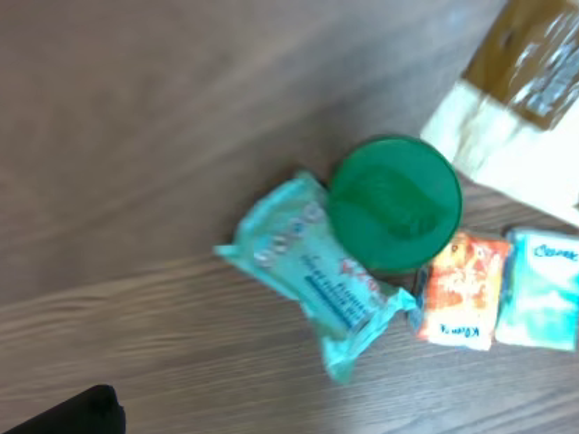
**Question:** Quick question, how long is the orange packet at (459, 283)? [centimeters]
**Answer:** 7.4 centimeters

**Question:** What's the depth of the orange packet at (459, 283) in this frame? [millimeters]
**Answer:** 289 millimeters

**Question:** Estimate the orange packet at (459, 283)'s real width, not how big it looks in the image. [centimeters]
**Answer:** 5.2 centimeters

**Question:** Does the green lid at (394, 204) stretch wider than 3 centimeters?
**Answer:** yes

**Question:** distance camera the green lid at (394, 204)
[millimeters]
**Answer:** 221 millimeters

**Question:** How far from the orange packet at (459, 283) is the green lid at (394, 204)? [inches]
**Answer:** 3.7 inches

